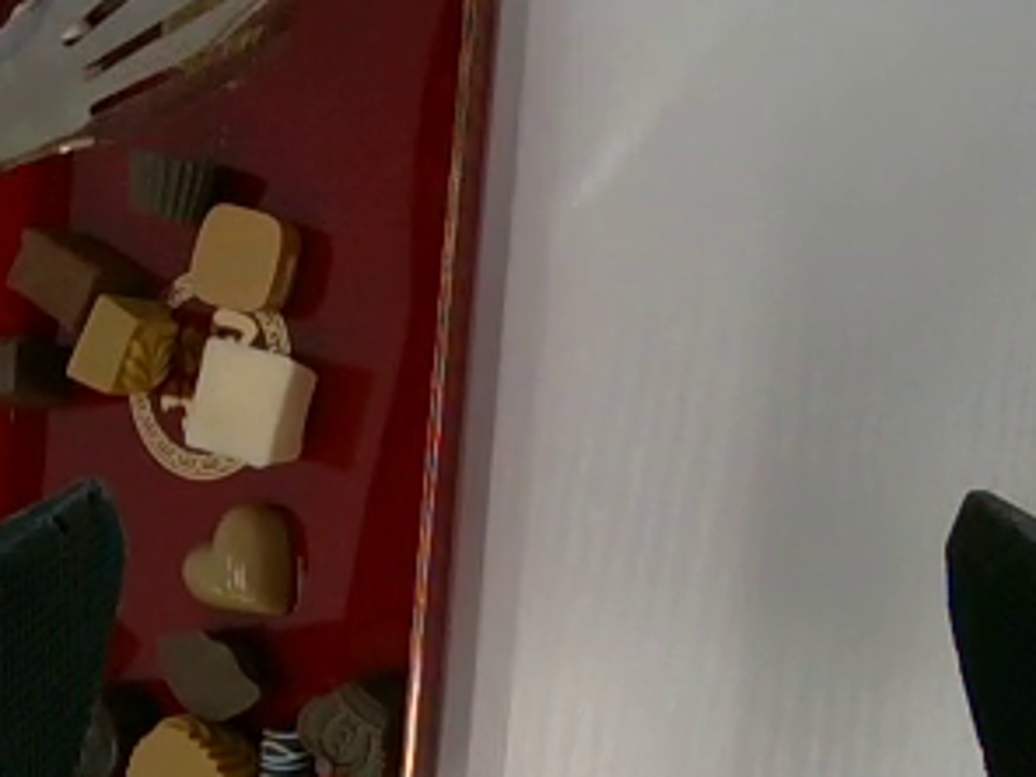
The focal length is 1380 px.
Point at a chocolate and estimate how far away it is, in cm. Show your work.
Pixel: (64, 271)
Edge pixels: (44, 309), (103, 245)
Span in pixels = √((103 − 44)² + (309 − 245)²) = 87 px
True span ≈ 2.3 cm
Depth = focal length × true span ÷ span in pixels = 1380 × 2.3 ÷ 87 = 36.5 cm
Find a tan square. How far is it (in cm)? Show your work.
Pixel: (250, 253)
Edge pixels: (232, 310), (257, 212)
Span in pixels = √((257 − 232)² + (310 − 212)²) = 101 px
True span ≈ 2.5 cm
Depth = focal length × true span ÷ span in pixels = 1380 × 2.5 ÷ 101 = 34.2 cm
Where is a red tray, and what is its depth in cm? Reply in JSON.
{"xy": [351, 134], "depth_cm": 34.1}
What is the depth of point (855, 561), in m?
0.27
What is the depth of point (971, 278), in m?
0.27
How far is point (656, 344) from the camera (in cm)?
29.8
